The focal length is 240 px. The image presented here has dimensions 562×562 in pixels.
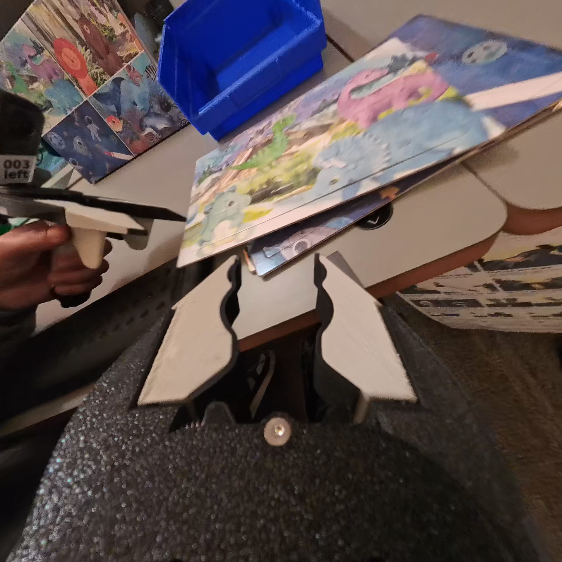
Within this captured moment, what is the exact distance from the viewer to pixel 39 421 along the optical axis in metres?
0.29

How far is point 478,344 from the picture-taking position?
0.67m

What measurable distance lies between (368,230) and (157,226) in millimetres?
301

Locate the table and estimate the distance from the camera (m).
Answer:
(426, 225), 0.181 m

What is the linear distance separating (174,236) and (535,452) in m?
0.90

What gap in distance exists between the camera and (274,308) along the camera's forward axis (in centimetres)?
20.9

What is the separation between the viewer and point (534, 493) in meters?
0.53

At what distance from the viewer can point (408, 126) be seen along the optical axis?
0.711 ft

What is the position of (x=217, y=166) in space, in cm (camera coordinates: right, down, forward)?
(-8.9, -16.0, 33.0)

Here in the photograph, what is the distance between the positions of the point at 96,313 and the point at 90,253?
10.4cm

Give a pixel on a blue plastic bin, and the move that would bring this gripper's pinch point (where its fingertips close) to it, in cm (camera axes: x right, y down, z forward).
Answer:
(240,61), offset (-7.9, -41.9, 31.3)

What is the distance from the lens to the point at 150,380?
66 mm

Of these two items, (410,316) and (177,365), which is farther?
(410,316)

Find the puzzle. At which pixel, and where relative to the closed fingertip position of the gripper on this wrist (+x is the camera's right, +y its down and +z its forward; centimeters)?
(304, 152), offset (2.6, -12.5, 10.5)

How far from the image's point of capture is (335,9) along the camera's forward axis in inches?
15.14

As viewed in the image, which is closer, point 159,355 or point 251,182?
point 159,355

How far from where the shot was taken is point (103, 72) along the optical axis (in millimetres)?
405

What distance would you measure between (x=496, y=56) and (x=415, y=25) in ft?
0.42

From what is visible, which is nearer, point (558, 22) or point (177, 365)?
point (177, 365)

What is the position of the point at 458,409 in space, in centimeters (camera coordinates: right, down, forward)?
(4.4, 3.2, 5.9)
